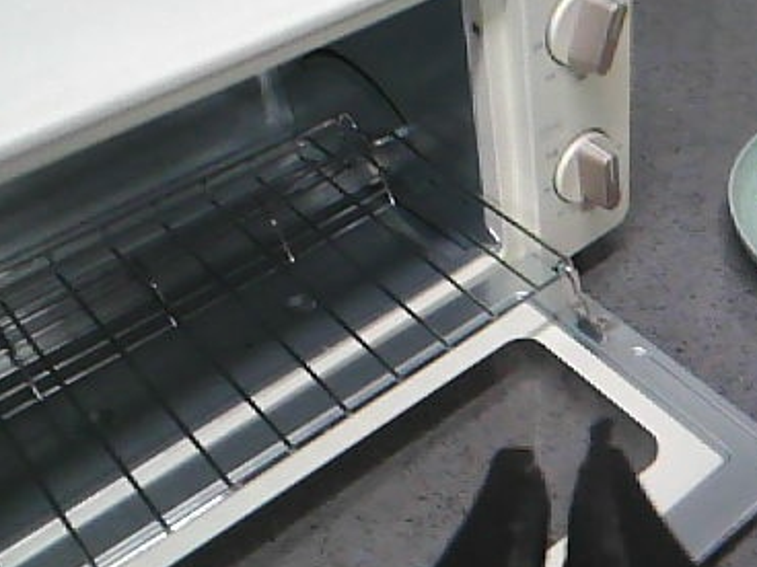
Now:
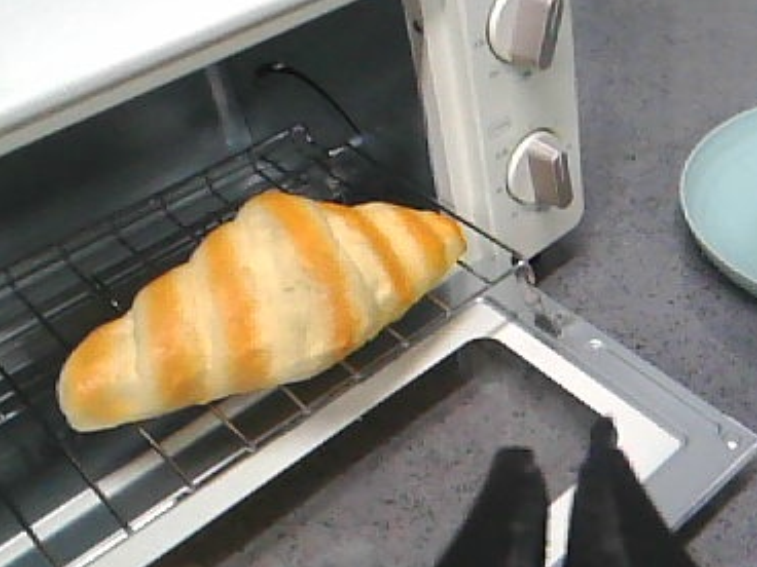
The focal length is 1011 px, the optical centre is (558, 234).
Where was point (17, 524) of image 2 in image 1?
[51, 510]
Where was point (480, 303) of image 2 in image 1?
[522, 303]
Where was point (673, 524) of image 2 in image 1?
[711, 539]
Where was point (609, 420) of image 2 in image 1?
[648, 430]
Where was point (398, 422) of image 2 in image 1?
[432, 416]
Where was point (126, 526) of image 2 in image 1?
[160, 519]
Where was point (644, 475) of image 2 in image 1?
[679, 487]
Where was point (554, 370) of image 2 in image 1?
[593, 374]
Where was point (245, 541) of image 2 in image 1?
[278, 532]
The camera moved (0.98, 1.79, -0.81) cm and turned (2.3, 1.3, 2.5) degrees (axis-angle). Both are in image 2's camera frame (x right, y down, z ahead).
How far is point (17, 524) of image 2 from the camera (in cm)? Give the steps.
Match in image 1: (51, 510)
Lens distortion: small
With the camera's turn undone = (51, 510) rotated by (-2.3, -1.3, -2.5) degrees = (29, 581)
Disparity in y = 581 - 524 = 57 px
Pixels from centre = 581 - 234 = 347 px
Depth = (focal length * move down - pixels from centre * move ahead) / disparity = (1011 * 1.79 - 347 * (-0.81)) / 57 = (1809.69 - (-281.07)) / 57 = 2090.76 / 57 = 36.7 cm
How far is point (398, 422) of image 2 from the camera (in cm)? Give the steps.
Match in image 1: (432, 416)
Lens distortion: small
With the camera's turn undone = (432, 416) rotated by (-2.3, -1.3, -2.5) degrees = (417, 465)
Disparity in y = 465 - 422 = 43 px
Pixels from centre = 465 - 234 = 231 px
Depth = (focal length * move down - pixels from centre * move ahead) / disparity = (1011 * 1.79 - 231 * (-0.81)) / 43 = (1809.69 - (-187.11)) / 43 = 1996.8 / 43 = 46.4 cm
